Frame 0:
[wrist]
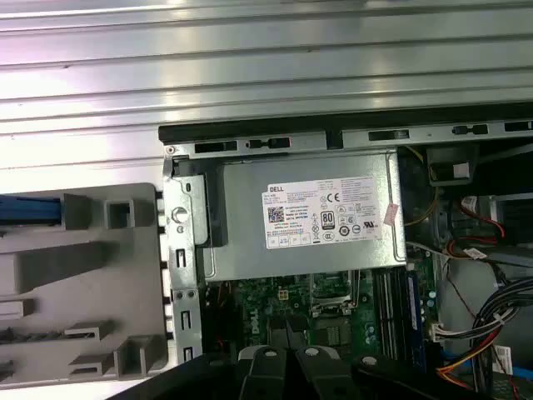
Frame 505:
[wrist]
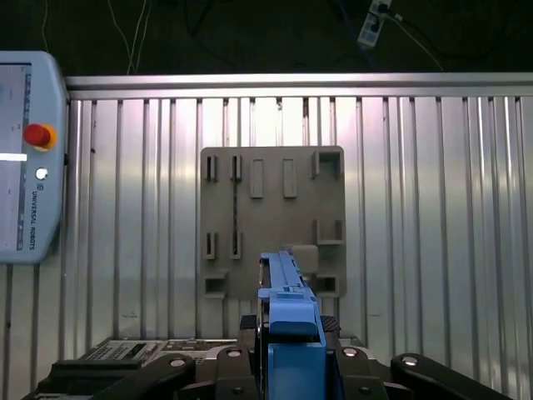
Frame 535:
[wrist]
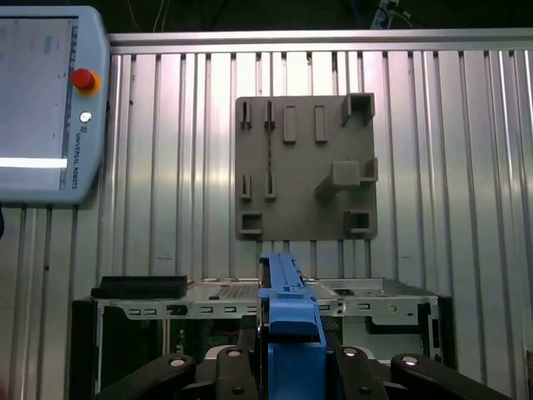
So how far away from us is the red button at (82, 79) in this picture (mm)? ~458 mm.
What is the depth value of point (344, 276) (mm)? ~482 mm.
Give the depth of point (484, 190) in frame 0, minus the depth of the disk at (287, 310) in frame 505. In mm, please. 169 mm.
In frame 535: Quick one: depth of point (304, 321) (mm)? ~122 mm.
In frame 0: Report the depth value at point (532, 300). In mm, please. ~296 mm.
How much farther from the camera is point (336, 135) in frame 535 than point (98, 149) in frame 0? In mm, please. 118 mm.
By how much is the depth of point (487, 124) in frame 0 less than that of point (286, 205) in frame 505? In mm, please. 259 mm.
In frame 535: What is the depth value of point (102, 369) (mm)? ~314 mm.
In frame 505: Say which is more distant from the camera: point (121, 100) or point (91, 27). Point (91, 27).
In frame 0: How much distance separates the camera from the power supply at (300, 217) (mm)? ~220 mm.
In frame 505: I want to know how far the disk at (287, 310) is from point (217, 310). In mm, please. ~376 mm.
